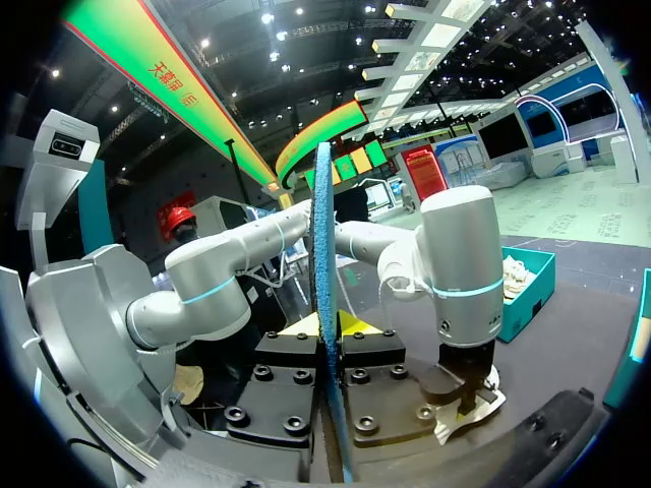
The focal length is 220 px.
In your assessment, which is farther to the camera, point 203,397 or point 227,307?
point 203,397

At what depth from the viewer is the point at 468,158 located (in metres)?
6.54

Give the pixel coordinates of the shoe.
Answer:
(478,402)

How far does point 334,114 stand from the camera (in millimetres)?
6826

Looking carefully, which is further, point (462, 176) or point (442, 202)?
point (462, 176)

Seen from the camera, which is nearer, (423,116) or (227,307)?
(227,307)

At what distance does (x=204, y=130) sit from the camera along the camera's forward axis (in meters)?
5.25

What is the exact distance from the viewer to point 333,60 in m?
4.96

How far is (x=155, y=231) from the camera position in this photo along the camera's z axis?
5.80 m

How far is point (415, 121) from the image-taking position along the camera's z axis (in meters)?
8.07

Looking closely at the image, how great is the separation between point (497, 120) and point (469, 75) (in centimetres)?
289.2

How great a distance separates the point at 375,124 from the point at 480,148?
436.5 cm

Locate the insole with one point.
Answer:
(326, 296)

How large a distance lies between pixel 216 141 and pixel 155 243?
416.8 centimetres

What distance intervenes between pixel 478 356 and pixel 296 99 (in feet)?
25.37

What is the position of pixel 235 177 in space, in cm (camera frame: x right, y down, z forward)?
(-342.0, -204.5, 710.7)

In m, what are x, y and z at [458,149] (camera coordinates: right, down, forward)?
(4.839, -3.170, 6.668)

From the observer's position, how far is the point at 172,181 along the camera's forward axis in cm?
609.1

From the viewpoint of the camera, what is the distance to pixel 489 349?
198 millimetres
